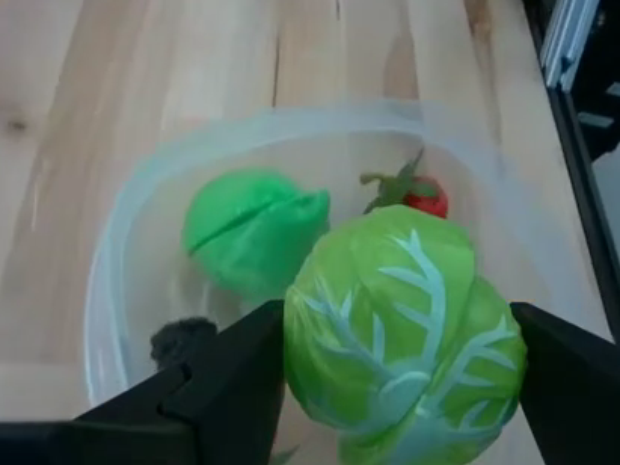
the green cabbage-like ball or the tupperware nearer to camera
green cabbage-like ball
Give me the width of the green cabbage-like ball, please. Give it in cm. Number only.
4.4
